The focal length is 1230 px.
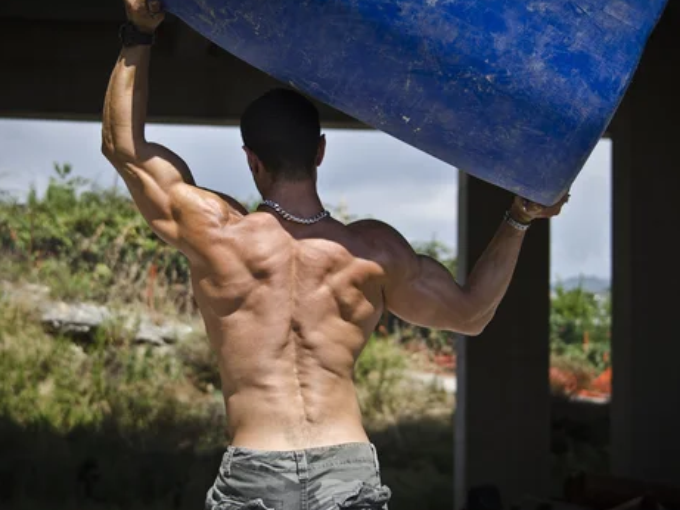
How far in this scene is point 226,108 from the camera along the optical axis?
40.2 feet

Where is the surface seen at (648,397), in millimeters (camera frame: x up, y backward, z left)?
(-1044, -9068, -2260)

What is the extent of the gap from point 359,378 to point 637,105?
11659 millimetres

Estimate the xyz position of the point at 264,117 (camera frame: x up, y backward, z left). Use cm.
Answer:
(35, -314, 19)

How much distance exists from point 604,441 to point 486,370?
21.6ft

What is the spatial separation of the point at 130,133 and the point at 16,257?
61.3 feet

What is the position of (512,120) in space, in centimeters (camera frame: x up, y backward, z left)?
(33, -299, -42)

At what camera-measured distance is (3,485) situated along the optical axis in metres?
15.3

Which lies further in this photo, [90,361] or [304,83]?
[90,361]

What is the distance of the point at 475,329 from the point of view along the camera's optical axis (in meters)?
3.33

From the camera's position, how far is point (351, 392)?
3116mm

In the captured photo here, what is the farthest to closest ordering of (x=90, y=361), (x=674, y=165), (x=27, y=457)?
1. (x=90, y=361)
2. (x=27, y=457)
3. (x=674, y=165)

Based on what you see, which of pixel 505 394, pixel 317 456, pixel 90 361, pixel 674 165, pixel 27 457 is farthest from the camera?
pixel 90 361

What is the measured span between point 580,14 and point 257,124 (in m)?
0.85

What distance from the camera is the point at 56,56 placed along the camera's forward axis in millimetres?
12069

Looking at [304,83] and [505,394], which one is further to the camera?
[505,394]

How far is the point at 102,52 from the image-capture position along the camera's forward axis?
12.1 m

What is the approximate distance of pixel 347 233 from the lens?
317 cm

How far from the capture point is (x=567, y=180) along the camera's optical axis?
10.2 feet

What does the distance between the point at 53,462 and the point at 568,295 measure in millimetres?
12003

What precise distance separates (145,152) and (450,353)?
773 inches

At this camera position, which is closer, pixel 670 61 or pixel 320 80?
pixel 320 80

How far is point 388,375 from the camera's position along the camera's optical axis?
20.4 m
